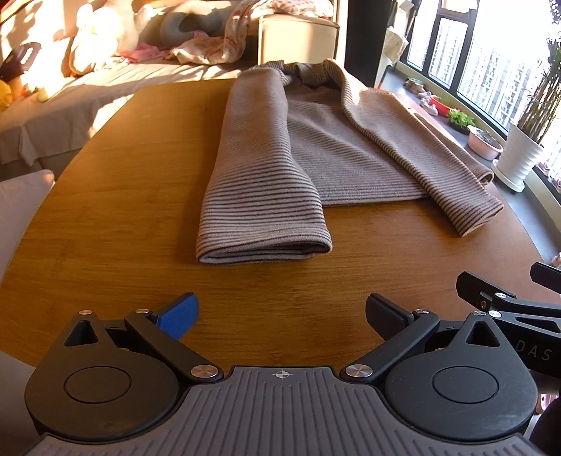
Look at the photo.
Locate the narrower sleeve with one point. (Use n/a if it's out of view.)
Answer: x=431, y=168
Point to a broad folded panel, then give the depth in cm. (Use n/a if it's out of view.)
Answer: x=263, y=168, 20.4 cm
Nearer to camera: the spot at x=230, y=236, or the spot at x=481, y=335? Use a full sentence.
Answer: In the comparison between the spot at x=230, y=236 and the spot at x=481, y=335, the closer to the camera is the spot at x=481, y=335.
